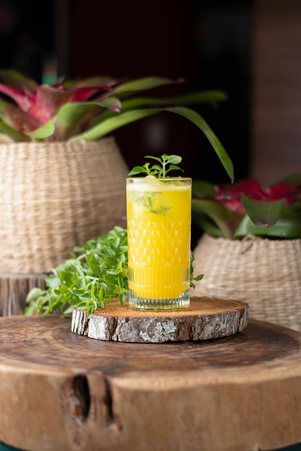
Test: the drinking glass near (159, 242) width greater than 0.1 m?
Options: Yes | No

No

Length of the drinking glass near (159, 242)?
Options: 0.246 m | 0.149 m | 0.090 m

0.149 m

What is the distance between the green plant leaf near (166, 101) and the wood slice coaster near (163, 321), measured point to point?
Options: 0.249 m | 0.430 m

0.430 m

Longest visible extent of the wood slice coaster near (163, 321)?
Options: 0.565 m | 0.397 m | 0.195 m | 0.278 m

0.195 m

How far away from the viewer does the drinking glass near (159, 242) sit?
Options: 0.574 m | 0.962 m

0.962 m

Quick one: depth of the green plant leaf near (166, 101)?
Options: 2.289 m | 1.250 m | 0.373 m | 0.683 m

1.250 m

